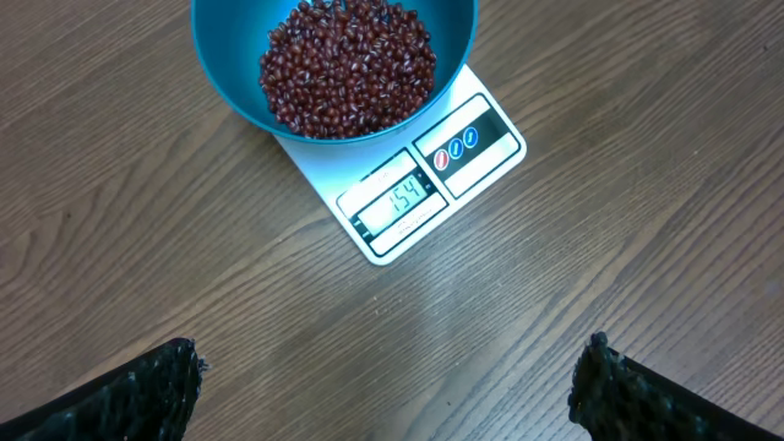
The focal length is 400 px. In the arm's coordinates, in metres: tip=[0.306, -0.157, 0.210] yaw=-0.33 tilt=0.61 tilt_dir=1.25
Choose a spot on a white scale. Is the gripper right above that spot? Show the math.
White scale: pixel (471, 146)
Where the gripper would land: (393, 307)
Gap right in the image ≈ 0.058 m
Gap up in the image ≈ 0.123 m
Image right, in the arm's axes = (cos(yaw), sin(yaw)) = (cos(-0.33), sin(-0.33)) = (0.946, -0.324)
Image up, in the arm's axes = (-sin(yaw), cos(yaw)) = (0.324, 0.946)
Move = gap right · image right + gap up · image up = 0.058 · (0.946, -0.324) + 0.123 · (0.324, 0.946) = (0.095, 0.098) m
Goal = tip + move = (0.306, -0.157) + (0.095, 0.098) = (0.401, -0.059) m
Distance to move = √(0.095² + 0.098²) = 0.136 m
Lined up (within 0.02 m)? 0.136 ≥ 0.02, so no
